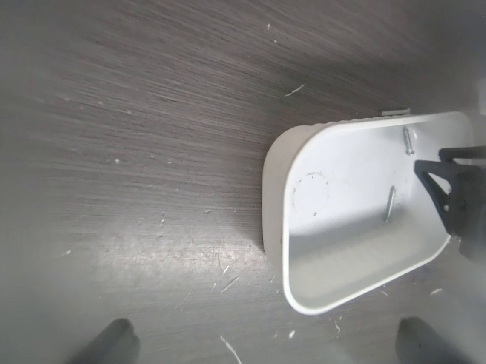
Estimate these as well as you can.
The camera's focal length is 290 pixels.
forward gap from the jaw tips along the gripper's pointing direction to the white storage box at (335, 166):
215 mm
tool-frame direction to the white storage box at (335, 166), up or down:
Down
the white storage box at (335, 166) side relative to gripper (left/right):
Right
